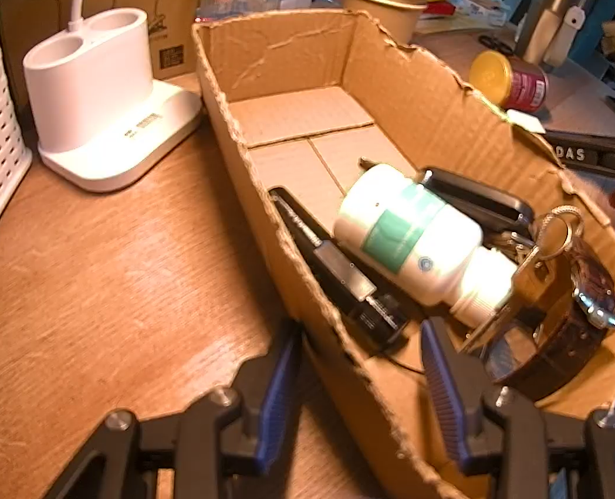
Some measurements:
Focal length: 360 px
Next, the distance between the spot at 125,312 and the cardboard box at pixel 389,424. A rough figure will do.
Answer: Approximately 123 mm
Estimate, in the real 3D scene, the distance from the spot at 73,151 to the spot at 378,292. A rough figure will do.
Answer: Approximately 192 mm
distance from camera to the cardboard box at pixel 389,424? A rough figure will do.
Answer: Approximately 70 mm
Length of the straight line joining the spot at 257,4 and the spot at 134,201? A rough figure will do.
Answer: Approximately 154 mm
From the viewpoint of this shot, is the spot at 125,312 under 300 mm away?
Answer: Yes
